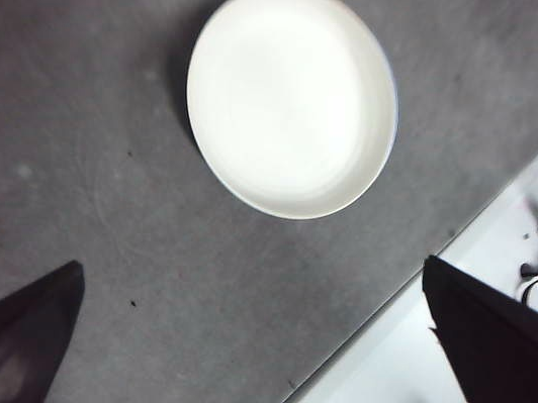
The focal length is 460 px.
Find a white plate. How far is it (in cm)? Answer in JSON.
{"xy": [290, 99], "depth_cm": 42.6}
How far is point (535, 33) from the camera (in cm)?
53.2
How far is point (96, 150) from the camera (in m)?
0.38
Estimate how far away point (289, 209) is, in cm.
41.1
